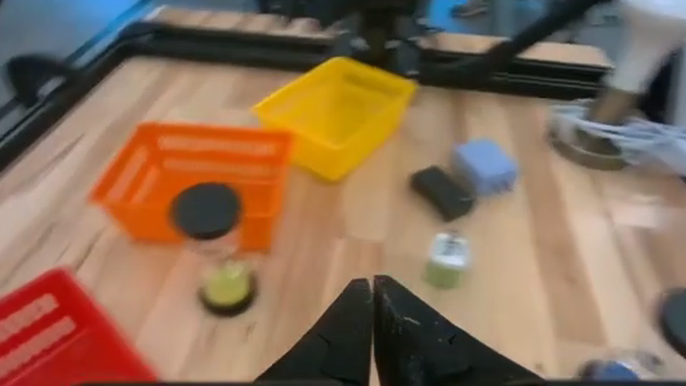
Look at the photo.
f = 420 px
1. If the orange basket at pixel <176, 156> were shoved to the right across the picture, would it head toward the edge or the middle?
the middle
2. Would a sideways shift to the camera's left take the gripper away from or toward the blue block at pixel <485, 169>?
away from
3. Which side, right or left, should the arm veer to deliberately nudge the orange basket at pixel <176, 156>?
left
